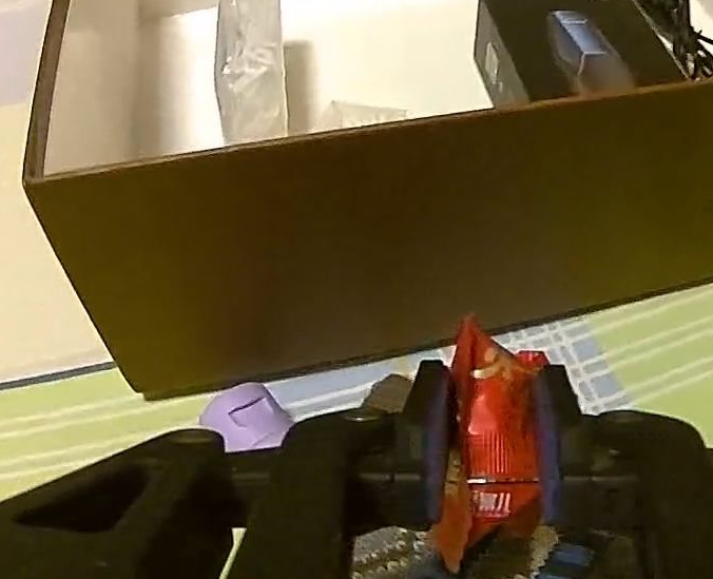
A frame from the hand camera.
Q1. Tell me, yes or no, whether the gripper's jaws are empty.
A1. No, they aren't empty.

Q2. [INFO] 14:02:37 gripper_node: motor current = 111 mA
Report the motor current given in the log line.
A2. 111 mA

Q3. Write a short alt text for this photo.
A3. A black gripper holds a shiny red packet in front of an open brown box on a checked cloth.

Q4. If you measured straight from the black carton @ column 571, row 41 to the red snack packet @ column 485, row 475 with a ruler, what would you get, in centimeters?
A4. 26.4cm

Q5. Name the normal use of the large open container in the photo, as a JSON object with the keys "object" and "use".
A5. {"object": "box", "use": "storing or carrying things"}

